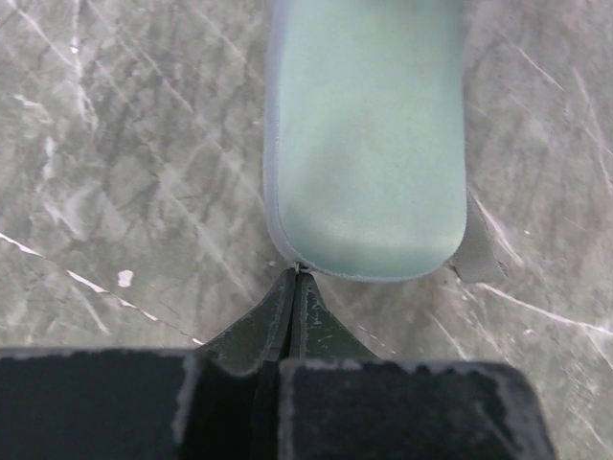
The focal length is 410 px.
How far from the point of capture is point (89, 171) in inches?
6.99

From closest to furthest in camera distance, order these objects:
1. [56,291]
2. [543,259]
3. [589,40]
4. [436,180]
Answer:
1. [436,180]
2. [56,291]
3. [543,259]
4. [589,40]

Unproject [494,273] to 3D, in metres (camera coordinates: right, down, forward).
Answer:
(0.086, 0.020, 0.186)

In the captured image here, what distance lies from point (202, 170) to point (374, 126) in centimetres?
8.3

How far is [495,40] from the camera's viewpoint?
8.14 inches

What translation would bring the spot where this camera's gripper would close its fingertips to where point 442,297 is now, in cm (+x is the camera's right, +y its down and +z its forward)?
(6.3, 1.2, 3.2)

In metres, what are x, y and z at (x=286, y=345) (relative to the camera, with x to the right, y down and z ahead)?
(-0.004, 0.024, 0.085)

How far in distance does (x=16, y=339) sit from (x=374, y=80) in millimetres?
168

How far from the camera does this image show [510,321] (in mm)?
183

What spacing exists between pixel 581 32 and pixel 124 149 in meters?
0.236

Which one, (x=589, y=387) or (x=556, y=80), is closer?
(x=589, y=387)

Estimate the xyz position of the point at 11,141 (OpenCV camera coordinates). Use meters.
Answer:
(-0.125, -0.038, 0.177)

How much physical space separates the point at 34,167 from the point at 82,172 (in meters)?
0.020

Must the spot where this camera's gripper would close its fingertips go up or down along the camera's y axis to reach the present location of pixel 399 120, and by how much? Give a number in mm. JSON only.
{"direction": "up", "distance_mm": 55}

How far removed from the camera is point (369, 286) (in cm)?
18.0

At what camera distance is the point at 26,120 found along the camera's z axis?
0.179m

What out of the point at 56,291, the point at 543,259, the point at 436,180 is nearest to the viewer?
the point at 436,180

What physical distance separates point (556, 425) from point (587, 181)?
0.115m

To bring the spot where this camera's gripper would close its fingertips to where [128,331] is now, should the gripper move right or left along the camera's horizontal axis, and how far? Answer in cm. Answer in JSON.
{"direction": "left", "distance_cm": 6.9}

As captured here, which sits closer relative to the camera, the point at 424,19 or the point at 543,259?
the point at 424,19

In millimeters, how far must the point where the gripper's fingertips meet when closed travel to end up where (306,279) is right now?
19

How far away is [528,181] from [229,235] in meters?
0.143

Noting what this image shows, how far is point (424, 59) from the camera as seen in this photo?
14.4 centimetres

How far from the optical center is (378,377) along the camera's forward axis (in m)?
0.033

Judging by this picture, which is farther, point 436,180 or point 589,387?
point 589,387

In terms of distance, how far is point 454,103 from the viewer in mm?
144

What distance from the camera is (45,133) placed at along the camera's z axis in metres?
0.179
